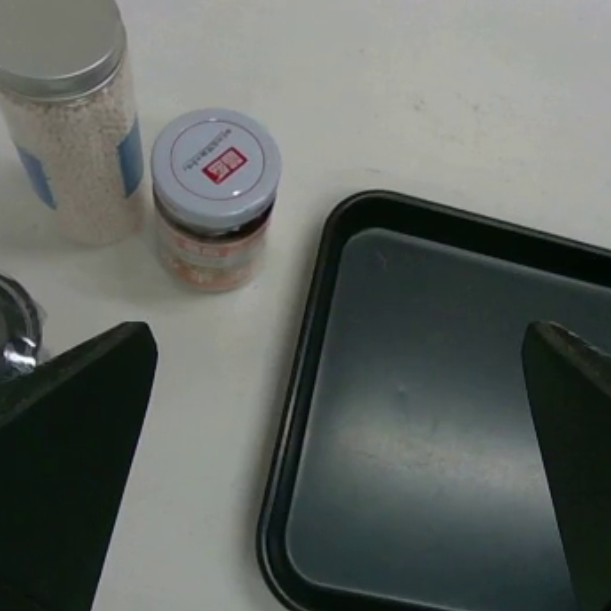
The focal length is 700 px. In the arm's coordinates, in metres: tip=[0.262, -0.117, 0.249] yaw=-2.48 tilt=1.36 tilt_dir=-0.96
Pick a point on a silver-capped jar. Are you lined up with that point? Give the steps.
Silver-capped jar: at (48, 34)
Spot straight below the gripper: (237, 499)
Offset right in the image ≈ -0.100 m
Offset up in the image ≈ 0.154 m
Image right, in the arm's axes = (cos(yaw), sin(yaw)) = (cos(-2.48), sin(-2.48)) = (-0.789, -0.614)
Image up, in the arm's axes = (-sin(yaw), cos(yaw)) = (0.614, -0.789)
Move = offset right × image right + offset up × image up = -0.100 × (-0.789, -0.614) + 0.154 × (0.614, -0.789) = (0.173, -0.060) m
New position = tip + move = (0.262, -0.117) + (0.173, -0.060) = (0.435, -0.177) m
Length of the move = √(0.173² + (-0.060)²) = 0.183 m
Lined up (within 0.02 m)? 0.183 ≥ 0.02, so no
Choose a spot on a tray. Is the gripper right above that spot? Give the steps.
Tray: at (409, 526)
Spot straight below the gripper: (237, 499)
Offset right in the image ≈ 0.092 m
Offset up in the image ≈ -0.011 m
Image right, in the arm's axes = (cos(yaw), sin(yaw)) = (cos(-2.48), sin(-2.48)) = (-0.789, -0.614)
Image up, in the arm's axes = (-sin(yaw), cos(yaw)) = (0.614, -0.789)
Move = offset right × image right + offset up × image up = 0.092 × (-0.789, -0.614) + (-0.011) × (0.614, -0.789) = (-0.079, -0.048) m
New position = tip + move = (0.262, -0.117) + (-0.079, -0.048) = (0.183, -0.165) m
Length of the move = √((-0.079)² + (-0.048)²) = 0.092 m
Lined up (within 0.02 m)? 0.092 ≥ 0.02, so no
